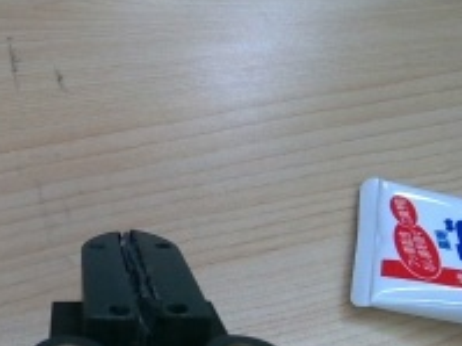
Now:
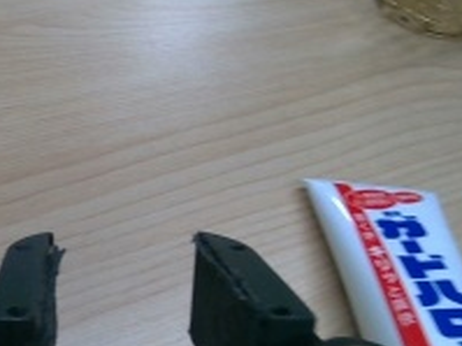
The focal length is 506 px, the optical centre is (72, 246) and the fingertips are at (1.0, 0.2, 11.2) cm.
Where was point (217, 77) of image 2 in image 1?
[336, 51]
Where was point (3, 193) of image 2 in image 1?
[109, 142]
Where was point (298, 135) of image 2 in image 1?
[427, 111]
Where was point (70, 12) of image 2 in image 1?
out of view
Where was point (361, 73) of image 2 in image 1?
out of view
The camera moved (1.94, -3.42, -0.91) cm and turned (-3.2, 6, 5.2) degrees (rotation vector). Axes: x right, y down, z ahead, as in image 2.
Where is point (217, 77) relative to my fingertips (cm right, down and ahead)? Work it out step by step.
Match in image 1: (336, 51)
Lens distortion: small
Corrected for the turn = (336, 51) rotated by (3.2, -6, -5.2) degrees = (258, 7)
Disparity in y = 7 - 77 = -70 px
Pixels from centre = 7 - 246 = -239 px
Depth = (focal length * move down - pixels from centre * move ahead) / disparity = (506 * (-3.42) - (-239) * (-0.91)) / (-70) = (-1730.52 - 217.49) / (-70) = -1948.01 / (-70) = 27.8 cm
Right of the camera = (x - centre x) * depth / focal length = (217 - 72) * 27.8 / 506 = 8.0 cm
Down from the camera = (y - centre y) * depth / focal length = (77 - 246) * 27.8 / 506 = -9.3 cm
Offset = (right, down, depth) - fingertips = (8.0, -9.3, 27.8) - (1.0, 0.2, 11.2) = (7.0, -9.5, 16.6) cm
Between the fingers? no
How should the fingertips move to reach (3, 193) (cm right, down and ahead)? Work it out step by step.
Match in image 1: (109, 142)
Lens distortion: small
Corrected for the turn = (109, 142) rotated by (3.2, -6, -5.2) degrees = (45, 112)
Disparity in y = 112 - 193 = -81 px
Pixels from centre = 112 - 246 = -134 px
Depth = (focal length * move down - pixels from centre * move ahead) / disparity = (506 * (-3.42) - (-134) * (-0.91)) / (-81) = (-1730.52 - 121.94) / (-81) = -1852.46 / (-81) = 22.9 cm
Right of the camera = (x - centre x) * depth / focal length = (3 - 72) * 22.9 / 506 = -3.1 cm
Down from the camera = (y - centre y) * depth / focal length = (193 - 246) * 22.9 / 506 = -2.4 cm
Offset = (right, down, depth) - fingertips = (-3.1, -2.4, 22.9) - (1.0, 0.2, 11.2) = (-4.1, -2.6, 11.7) cm
Between the fingers? no
